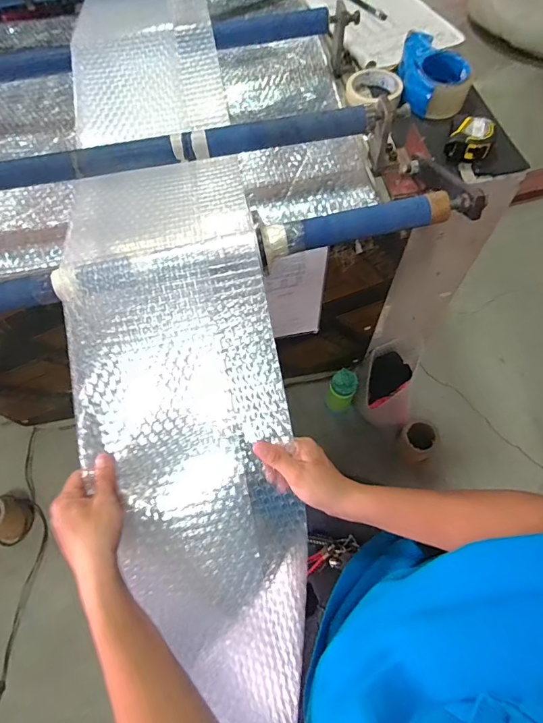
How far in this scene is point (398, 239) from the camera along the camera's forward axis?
68.3cm

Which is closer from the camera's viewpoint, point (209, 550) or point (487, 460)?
point (209, 550)

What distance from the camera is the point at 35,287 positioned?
19.07 inches

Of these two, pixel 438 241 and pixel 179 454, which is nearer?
pixel 179 454

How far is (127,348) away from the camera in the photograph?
0.46 m

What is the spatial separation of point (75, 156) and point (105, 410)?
0.36m

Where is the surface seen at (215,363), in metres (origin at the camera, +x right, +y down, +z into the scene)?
(-0.063, 0.002, 0.465)

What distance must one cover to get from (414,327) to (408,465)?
1.361 feet

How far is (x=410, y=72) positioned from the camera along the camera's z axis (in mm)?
689

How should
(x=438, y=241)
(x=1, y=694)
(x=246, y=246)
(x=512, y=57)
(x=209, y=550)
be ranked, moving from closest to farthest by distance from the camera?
(x=209, y=550)
(x=246, y=246)
(x=438, y=241)
(x=1, y=694)
(x=512, y=57)

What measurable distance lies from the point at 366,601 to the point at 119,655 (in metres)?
0.22

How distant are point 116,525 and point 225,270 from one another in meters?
0.29

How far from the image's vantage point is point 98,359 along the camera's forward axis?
45.7cm

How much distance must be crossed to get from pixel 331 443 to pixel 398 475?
20.7 cm

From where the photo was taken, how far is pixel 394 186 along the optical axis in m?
0.62

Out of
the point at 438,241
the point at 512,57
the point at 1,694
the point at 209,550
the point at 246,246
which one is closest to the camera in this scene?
the point at 209,550

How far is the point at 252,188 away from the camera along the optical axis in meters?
0.63

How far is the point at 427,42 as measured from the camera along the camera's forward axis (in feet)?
2.26

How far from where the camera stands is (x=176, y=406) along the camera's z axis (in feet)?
1.50

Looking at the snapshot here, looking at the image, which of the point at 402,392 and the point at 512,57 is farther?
the point at 512,57

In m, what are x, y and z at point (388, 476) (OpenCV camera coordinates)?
(0.339, 0.333, 1.189)

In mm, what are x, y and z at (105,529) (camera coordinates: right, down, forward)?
(-160, 162, 395)

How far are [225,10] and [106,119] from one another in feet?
1.67
